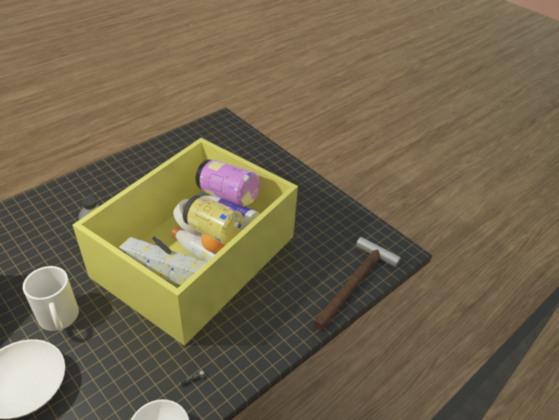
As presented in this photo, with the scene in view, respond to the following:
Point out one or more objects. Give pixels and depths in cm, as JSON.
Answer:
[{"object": "box", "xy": [162, 260], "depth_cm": 112.7}, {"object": "hammer", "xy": [356, 278], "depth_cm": 123.4}, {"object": "jar", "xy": [212, 218], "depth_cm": 112.9}]

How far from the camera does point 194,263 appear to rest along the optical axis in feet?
3.740

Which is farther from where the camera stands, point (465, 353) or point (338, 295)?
point (465, 353)

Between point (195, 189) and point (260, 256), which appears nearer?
point (260, 256)

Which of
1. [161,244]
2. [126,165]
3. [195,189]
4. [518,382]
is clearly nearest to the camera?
[161,244]

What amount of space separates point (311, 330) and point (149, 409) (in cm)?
37.2

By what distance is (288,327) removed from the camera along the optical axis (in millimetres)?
1159

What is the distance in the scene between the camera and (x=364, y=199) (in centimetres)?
282.6

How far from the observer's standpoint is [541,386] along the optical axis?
6.813ft

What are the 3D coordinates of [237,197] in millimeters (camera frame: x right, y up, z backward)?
(-93, 29, -1195)

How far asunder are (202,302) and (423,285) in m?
1.561

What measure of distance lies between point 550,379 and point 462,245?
28.84 inches

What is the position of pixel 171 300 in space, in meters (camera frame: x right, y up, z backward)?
(-0.208, -0.175, -1.027)

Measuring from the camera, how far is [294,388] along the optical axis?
79.71 inches

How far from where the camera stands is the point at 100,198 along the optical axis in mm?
1427

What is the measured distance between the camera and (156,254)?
3.751 feet

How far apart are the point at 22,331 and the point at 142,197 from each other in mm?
382

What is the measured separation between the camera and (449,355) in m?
2.160
